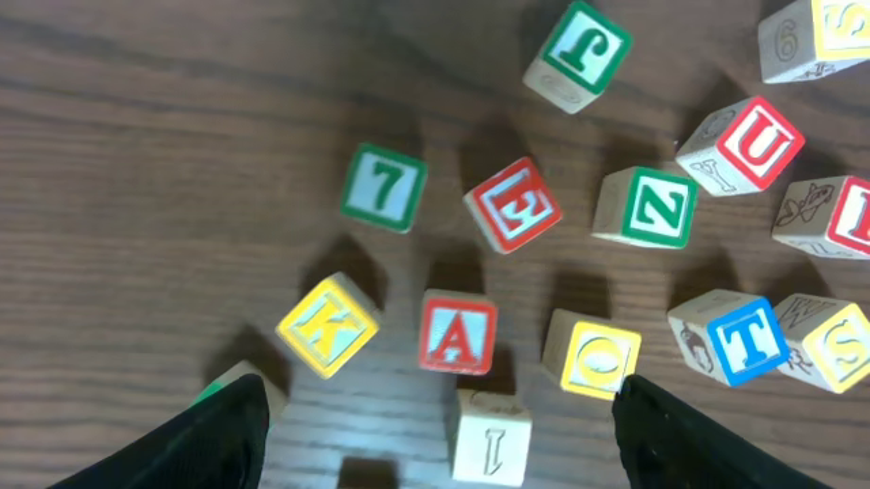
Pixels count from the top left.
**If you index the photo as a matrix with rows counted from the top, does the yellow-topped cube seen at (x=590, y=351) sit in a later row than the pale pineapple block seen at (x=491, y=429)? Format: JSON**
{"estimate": "no"}

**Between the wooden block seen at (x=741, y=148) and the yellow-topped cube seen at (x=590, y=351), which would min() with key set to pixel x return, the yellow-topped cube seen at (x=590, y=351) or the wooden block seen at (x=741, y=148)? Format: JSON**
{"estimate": "the yellow-topped cube"}

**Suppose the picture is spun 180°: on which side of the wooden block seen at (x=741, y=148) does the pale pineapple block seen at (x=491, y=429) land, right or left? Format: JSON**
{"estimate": "right"}

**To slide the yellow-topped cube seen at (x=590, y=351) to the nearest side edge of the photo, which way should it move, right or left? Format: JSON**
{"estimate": "right"}

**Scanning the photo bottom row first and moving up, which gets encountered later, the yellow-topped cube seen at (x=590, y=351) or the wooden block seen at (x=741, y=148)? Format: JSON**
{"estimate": "the wooden block"}

